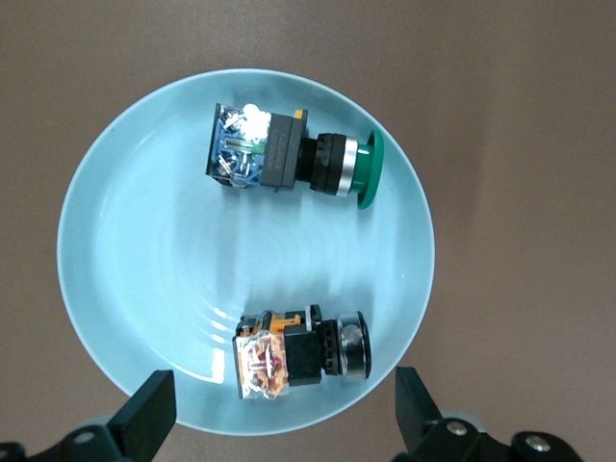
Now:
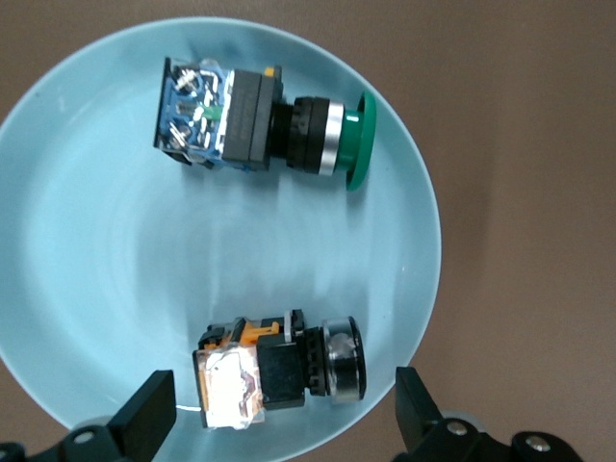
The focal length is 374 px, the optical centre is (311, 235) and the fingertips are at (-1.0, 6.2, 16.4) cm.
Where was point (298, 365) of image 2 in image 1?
[317, 349]
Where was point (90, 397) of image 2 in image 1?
[144, 370]
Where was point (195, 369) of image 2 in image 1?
[234, 351]
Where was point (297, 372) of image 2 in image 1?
[316, 355]
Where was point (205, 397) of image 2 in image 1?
[241, 374]
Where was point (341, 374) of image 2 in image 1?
[351, 358]
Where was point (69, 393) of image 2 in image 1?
[128, 367]
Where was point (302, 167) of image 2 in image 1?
[323, 190]
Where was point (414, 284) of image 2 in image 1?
[411, 288]
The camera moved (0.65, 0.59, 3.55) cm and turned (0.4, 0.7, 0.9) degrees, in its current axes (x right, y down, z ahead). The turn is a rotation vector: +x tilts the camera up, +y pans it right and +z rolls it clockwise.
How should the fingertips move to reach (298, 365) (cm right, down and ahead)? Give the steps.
Same point in image 1: (317, 349)
Lens distortion: small
Without the rotation = (317, 349) rotated by (-0.4, -0.7, -0.9) degrees = (314, 352)
Disparity in x = 314 - 298 = 16 px
Pixels from centre = 314 - 311 = 3 px
Depth = (focal length × move right - pixels from centre × move ahead) / disparity = (374 × 0.65 - 3 × 3.55) / 16 = (243.1 - 10.65) / 16 = 232.45 / 16 = 14.5 cm
Right of the camera = (x - centre x) × depth / focal length = (298 - 311) × 14.5 / 374 = -0.5 cm
Down from the camera = (y - centre y) × depth / focal length = (365 - 235) × 14.5 / 374 = 5.0 cm
Offset = (right, down, depth) - fingertips = (-0.5, 5.0, 14.5) - (-1.0, 6.2, 16.4) = (0.5, -1.2, -1.9) cm
Between the fingers? maybe
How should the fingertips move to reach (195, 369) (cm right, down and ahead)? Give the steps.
Same point in image 1: (234, 351)
Lens distortion: small
Without the rotation = (234, 351) rotated by (-0.4, -0.7, -0.9) degrees = (231, 355)
Disparity in x = 231 - 195 = 36 px
Pixels from centre = 231 - 311 = -80 px
Depth = (focal length × move right - pixels from centre × move ahead) / disparity = (374 × 0.65 - (-80) × 3.55) / 36 = (243.1 - (-284)) / 36 = 527.1 / 36 = 14.6 cm
Right of the camera = (x - centre x) × depth / focal length = (195 - 311) × 14.6 / 374 = -4.5 cm
Down from the camera = (y - centre y) × depth / focal length = (369 - 235) × 14.6 / 374 = 5.2 cm
Offset = (right, down, depth) - fingertips = (-4.5, 5.2, 14.6) - (-1.0, 6.2, 16.4) = (-3.5, -1.0, -1.8) cm
Between the fingers? maybe
